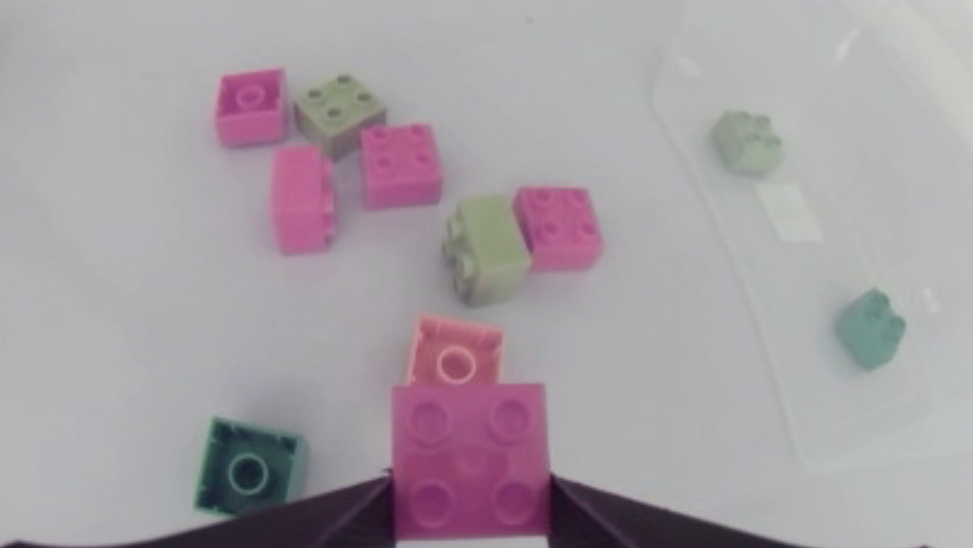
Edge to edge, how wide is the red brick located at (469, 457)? My estimate is 2.9 centimetres.
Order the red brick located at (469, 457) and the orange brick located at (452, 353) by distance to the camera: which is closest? The red brick.
